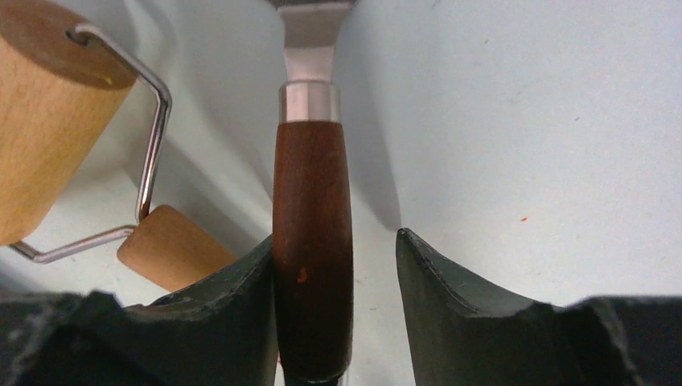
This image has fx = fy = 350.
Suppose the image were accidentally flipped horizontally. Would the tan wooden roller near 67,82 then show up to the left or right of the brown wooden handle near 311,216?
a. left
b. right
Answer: b. right
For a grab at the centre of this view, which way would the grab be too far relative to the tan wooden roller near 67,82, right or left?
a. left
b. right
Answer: b. right
